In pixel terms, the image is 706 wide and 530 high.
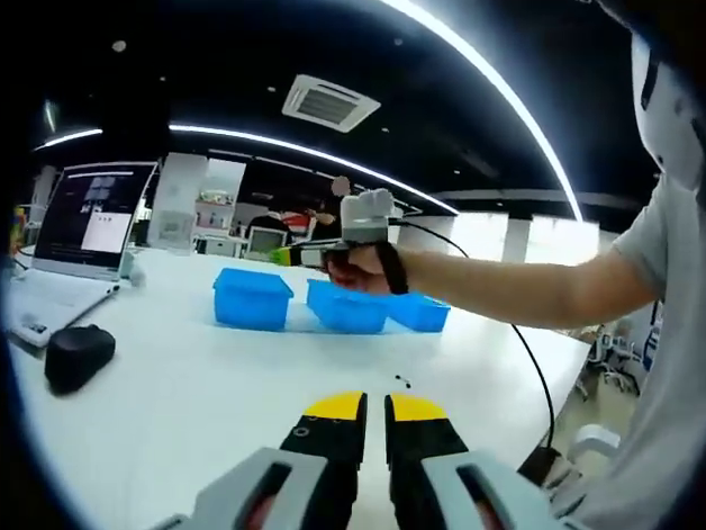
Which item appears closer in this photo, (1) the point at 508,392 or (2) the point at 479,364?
(1) the point at 508,392

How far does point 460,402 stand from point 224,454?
224mm

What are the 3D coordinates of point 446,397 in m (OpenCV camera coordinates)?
(0.098, 0.139, 0.208)

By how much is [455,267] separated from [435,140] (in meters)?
3.165

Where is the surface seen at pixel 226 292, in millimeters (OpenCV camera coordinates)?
(-175, 34, 293)

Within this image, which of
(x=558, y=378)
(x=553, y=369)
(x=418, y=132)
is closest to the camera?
(x=558, y=378)

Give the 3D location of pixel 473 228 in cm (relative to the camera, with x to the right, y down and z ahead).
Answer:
(257.0, -81.7, 458.7)

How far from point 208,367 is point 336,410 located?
0.167m

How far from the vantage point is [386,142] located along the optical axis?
10.368ft

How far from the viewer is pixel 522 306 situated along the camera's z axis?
226 millimetres

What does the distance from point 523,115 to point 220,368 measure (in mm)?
2547

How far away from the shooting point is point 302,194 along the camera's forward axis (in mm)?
5154

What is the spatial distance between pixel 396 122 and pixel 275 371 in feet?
10.211

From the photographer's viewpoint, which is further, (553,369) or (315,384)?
(553,369)

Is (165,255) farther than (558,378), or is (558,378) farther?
(165,255)

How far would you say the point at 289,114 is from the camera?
2465 mm

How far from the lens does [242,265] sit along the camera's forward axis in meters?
0.892

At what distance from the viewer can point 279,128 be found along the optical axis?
3109 millimetres

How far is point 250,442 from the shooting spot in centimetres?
11.0

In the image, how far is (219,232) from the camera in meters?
3.486

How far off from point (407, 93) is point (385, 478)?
2.756 meters

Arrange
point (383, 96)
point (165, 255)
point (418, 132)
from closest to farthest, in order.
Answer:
point (165, 255) < point (383, 96) < point (418, 132)

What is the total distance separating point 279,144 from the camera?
139.10 inches
